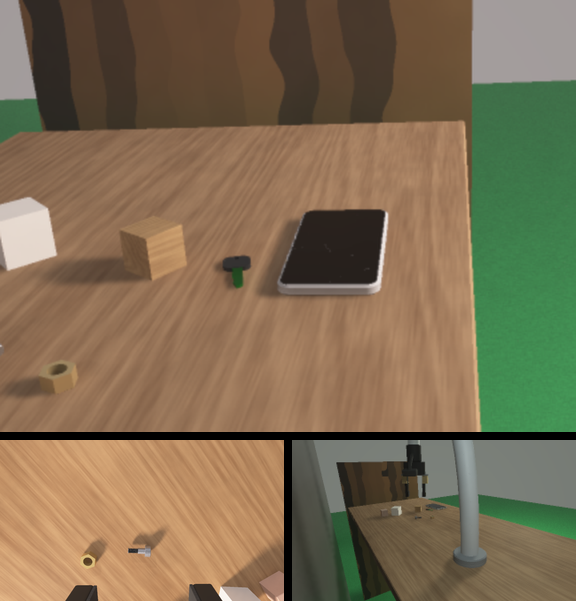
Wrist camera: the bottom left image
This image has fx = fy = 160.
1. I want to know how far point (252, 565) is from the camera. A rough figure will do. Tell me briefly.
Its depth is about 9 inches.
2. How far is the block seen at (274, 586) located from the nut seen at (86, 563)? A rough figure will do. Tell me briefly.
~10 inches
3. How long would a straight line from the bolt seen at (141, 551) to point (6, 556) be? A rough figure will do. Tell me briefly.
I get 7 inches.
4. I need the actual distance from point (182, 534) to point (152, 447), not the on-screen one. A rough figure will do. Tell me briefly.
~5 inches
